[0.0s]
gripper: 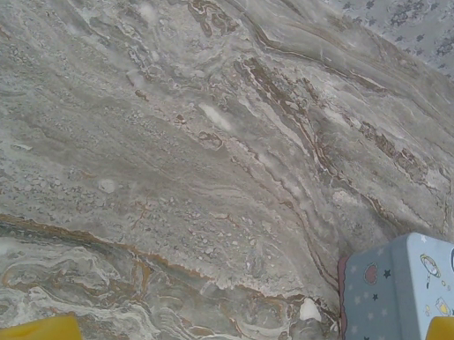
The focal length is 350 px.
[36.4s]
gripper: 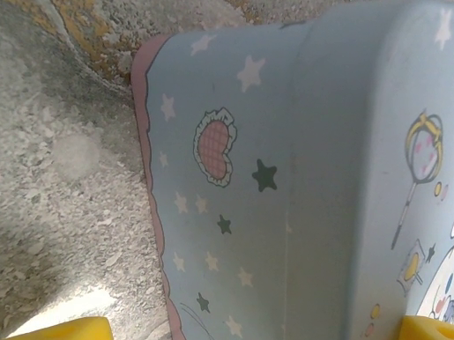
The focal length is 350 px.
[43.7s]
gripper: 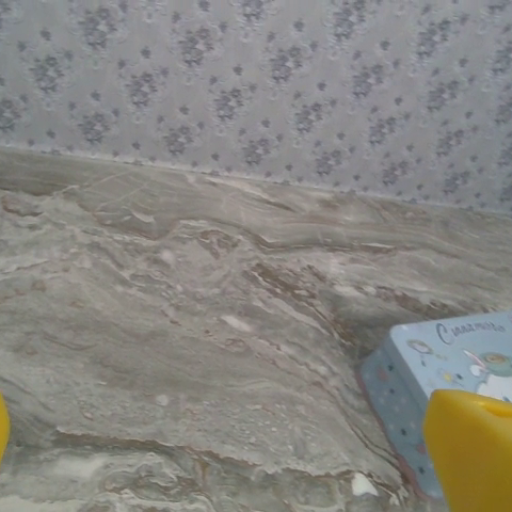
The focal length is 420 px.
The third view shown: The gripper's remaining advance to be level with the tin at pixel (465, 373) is 0.207 m.
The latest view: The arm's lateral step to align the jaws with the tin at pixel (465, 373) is 0.213 m to the right.
